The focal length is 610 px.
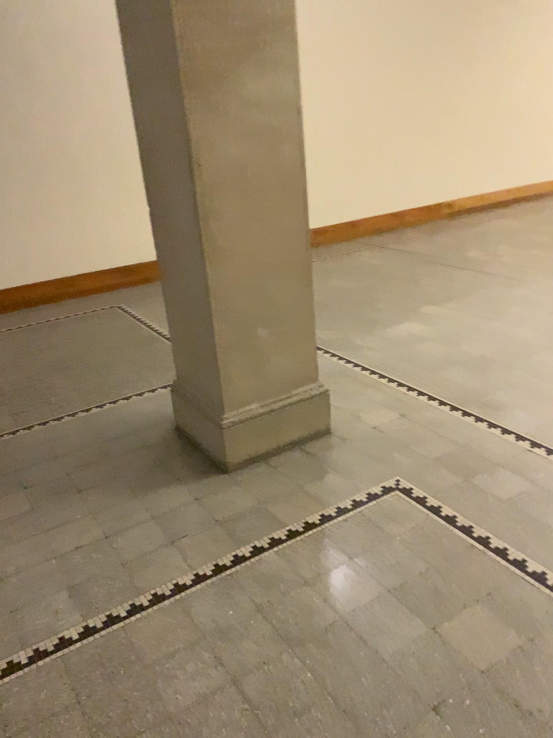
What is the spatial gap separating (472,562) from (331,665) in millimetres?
665

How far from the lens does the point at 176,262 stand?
270 cm

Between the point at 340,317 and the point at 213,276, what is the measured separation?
233cm

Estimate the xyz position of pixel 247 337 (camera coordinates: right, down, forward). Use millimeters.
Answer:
(-124, -106, 2742)

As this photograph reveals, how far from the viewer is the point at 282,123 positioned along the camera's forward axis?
2.51m

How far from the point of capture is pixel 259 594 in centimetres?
210

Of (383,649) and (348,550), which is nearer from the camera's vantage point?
(383,649)

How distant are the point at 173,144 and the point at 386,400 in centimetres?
174

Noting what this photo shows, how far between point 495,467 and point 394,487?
474 millimetres

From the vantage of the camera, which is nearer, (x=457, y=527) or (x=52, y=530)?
(x=457, y=527)

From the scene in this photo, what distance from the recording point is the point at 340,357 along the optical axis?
398 cm

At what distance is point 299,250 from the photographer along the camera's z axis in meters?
2.76

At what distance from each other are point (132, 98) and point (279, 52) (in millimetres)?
661

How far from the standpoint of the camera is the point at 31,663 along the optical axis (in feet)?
6.23

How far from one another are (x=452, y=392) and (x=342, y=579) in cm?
158

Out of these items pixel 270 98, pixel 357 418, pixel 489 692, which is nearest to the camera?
pixel 489 692

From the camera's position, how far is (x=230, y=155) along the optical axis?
245cm

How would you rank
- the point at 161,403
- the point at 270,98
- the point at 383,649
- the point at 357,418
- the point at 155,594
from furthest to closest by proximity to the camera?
the point at 161,403 > the point at 357,418 > the point at 270,98 > the point at 155,594 > the point at 383,649

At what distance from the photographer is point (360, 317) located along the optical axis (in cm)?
473

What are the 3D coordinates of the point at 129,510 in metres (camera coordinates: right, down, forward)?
(-0.62, 0.64, 2.62)

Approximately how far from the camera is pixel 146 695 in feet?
5.74

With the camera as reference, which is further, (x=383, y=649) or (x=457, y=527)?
(x=457, y=527)

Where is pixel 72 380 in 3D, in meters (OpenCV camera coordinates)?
(-1.34, 0.13, 4.03)
